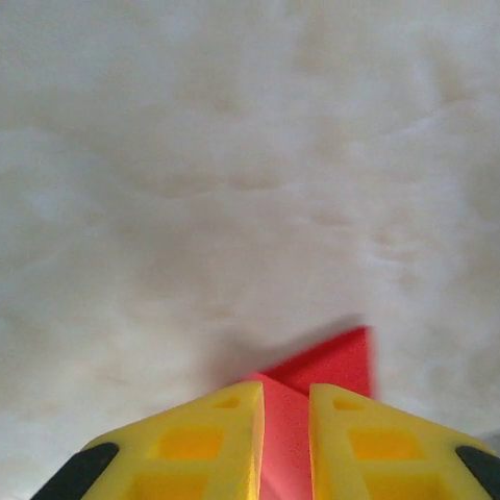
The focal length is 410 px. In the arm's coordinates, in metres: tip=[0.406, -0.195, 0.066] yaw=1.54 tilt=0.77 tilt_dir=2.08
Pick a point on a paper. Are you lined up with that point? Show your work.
Paper: at (332, 363)
Spot straight below the gripper: (187, 348)
Error right in the image: about 0.060 m
Error up in the image: about -0.016 m
Image right, in the arm's axes = (cos(yaw), sin(yaw)) = (cos(1.54), sin(1.54)) = (0.031, 1.000)
Image up, in the arm's axes = (-sin(yaw), cos(yaw)) = (-1.000, 0.031)
Move = error right * image right + error up * image up = 0.060 * (0.031, 1.000) + (-0.016) * (-1.000, 0.031) = (0.018, 0.060) m
New position = tip + move = (0.406, -0.195) + (0.018, 0.060) = (0.424, -0.135) m
Distance to move = sqrt(0.018^2 + 0.060^2) = 0.063 m
Lined up (within 0.02 m)? 0.063 >= 0.02, so no
